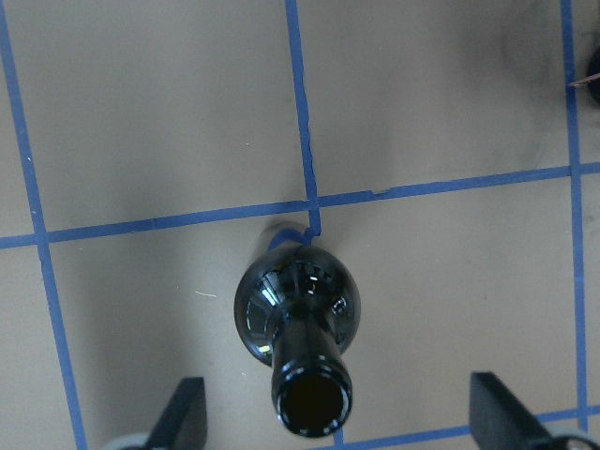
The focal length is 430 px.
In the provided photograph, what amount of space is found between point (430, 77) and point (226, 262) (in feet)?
0.81

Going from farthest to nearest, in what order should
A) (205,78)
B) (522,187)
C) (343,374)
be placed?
(522,187) > (205,78) > (343,374)

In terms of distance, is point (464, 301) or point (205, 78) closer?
point (205, 78)

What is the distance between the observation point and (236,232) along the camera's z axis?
0.39 m

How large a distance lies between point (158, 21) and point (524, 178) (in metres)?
0.35

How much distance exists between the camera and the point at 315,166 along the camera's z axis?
38.7 centimetres

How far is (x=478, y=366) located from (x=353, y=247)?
170 mm

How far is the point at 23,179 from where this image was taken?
0.38 m

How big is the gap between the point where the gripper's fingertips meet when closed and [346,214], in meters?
0.24

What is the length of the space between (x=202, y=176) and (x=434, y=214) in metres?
0.21

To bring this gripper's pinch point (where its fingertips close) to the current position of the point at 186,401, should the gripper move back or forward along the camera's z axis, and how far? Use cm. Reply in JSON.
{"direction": "back", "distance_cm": 3.3}

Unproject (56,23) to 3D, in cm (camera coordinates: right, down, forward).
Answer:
(-20.9, -16.7, 36.1)

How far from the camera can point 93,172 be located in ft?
1.24

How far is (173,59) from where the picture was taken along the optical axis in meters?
0.37

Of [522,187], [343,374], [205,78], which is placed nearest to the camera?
[343,374]

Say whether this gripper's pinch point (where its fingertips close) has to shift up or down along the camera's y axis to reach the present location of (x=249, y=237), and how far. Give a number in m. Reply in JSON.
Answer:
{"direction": "up", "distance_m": 0.046}

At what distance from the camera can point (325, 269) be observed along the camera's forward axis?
0.772 feet

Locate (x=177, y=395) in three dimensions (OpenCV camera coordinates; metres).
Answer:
(-0.039, 0.052, 0.131)

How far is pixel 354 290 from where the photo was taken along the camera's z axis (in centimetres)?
24.8

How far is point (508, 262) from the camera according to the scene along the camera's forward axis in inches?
16.04

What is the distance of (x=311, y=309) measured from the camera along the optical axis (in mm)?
210

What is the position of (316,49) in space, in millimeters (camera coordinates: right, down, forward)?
(9, -150, 375)

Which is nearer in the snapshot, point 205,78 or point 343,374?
point 343,374

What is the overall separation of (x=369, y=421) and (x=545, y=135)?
315 mm

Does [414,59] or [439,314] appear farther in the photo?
[439,314]

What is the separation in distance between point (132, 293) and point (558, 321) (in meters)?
0.40

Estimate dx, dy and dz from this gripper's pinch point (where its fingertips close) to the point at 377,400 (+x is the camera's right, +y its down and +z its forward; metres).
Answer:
(0.058, 0.112, 0.257)
